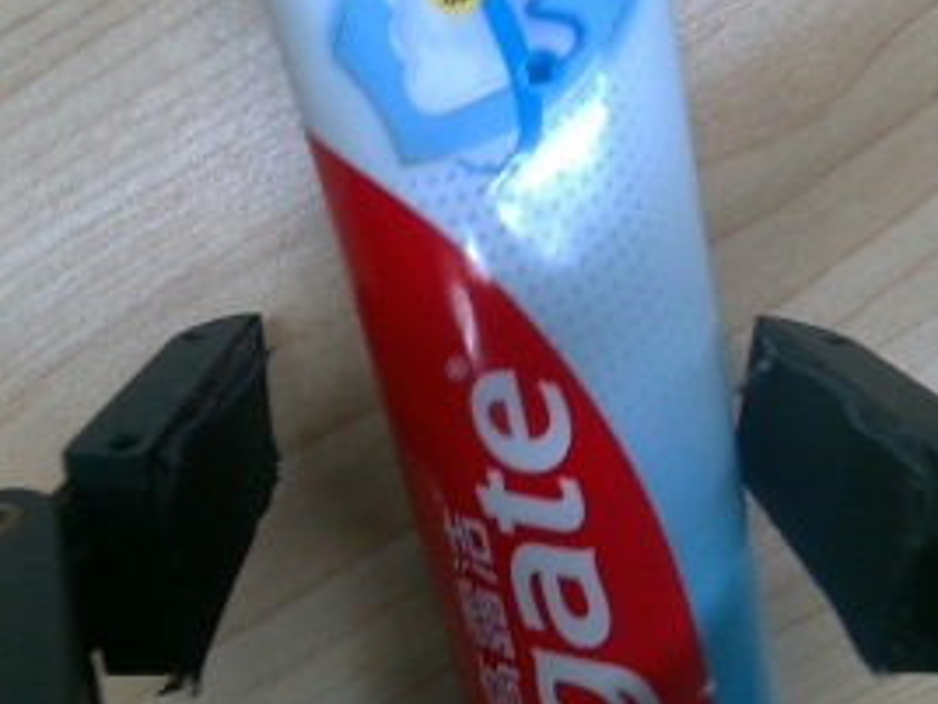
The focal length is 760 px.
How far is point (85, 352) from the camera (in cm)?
10.4
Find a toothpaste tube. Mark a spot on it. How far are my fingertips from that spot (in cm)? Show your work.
Where the fingertips would meet: pixel (526, 392), depth: about 11.2 cm
Toothpaste tube: pixel (488, 68), depth: about 7.0 cm
Forward = object depth - fingertip depth = 7.0 - 11.2 = -4.2 cm
Right of the fingertips: about -0.7 cm
Down from the fingertips: about -3.1 cm
Total distance = sqrt(forward^2 + right^2 + down^2) = sqrt((-4.2)^2 + (-0.7)^2 + (-3.1)^2) = 5.3 cm
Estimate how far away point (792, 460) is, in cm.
8.4
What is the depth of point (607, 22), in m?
0.07
